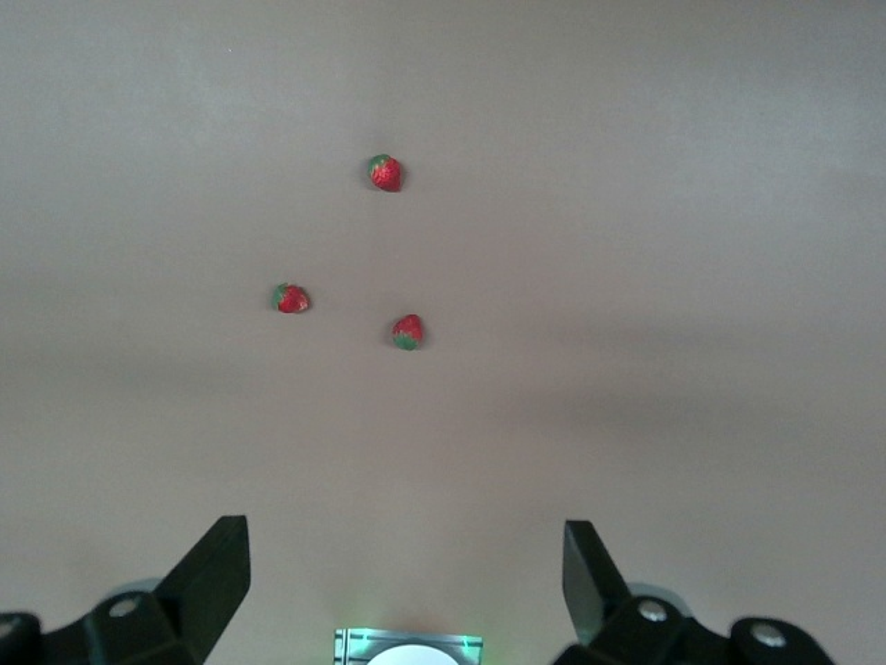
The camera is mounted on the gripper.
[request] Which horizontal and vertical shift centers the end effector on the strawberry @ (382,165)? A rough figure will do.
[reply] 48mm left; 182mm up
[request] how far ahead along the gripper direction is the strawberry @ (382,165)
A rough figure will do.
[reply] 386mm
